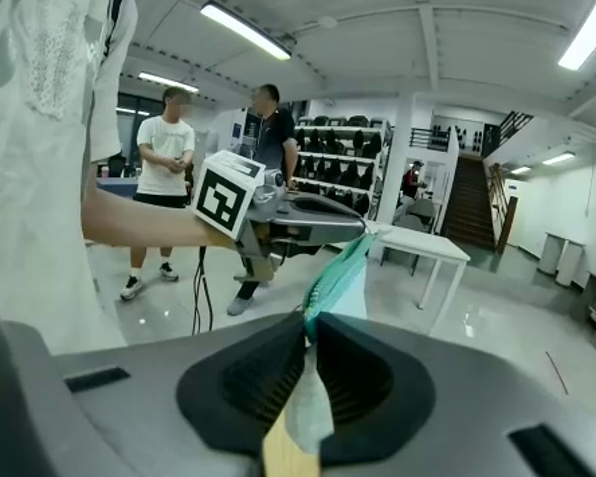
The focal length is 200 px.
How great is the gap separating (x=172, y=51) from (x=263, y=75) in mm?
1735

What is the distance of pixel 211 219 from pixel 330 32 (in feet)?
9.413

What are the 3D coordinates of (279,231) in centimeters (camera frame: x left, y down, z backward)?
(2.0, -0.7, -22.4)

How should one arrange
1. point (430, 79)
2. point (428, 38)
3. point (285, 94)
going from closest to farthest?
point (428, 38) < point (430, 79) < point (285, 94)

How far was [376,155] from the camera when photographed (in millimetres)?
2400

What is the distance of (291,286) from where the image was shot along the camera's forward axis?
2.114m

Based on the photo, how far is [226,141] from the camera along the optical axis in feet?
16.173

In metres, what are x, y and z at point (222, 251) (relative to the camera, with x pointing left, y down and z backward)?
(1.006, 0.190, -2.631)

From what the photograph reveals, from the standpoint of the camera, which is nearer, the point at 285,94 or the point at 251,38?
the point at 251,38

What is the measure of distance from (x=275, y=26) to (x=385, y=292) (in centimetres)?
350.2

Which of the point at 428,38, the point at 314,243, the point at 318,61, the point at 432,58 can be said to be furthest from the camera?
the point at 318,61

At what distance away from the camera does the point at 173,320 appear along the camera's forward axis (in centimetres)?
140.7

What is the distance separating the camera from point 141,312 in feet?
4.496

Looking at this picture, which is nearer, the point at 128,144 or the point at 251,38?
the point at 251,38

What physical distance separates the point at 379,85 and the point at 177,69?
12.056ft

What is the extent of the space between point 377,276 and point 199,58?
4605 millimetres

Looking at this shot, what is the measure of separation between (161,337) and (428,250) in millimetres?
1989

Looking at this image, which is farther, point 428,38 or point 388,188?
point 388,188

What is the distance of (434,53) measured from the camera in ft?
4.453

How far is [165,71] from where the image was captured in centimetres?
283.3

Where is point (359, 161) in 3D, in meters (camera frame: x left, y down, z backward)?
(-0.839, -1.045, -2.563)

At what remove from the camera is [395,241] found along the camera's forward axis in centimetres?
140.6

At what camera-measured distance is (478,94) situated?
1745mm
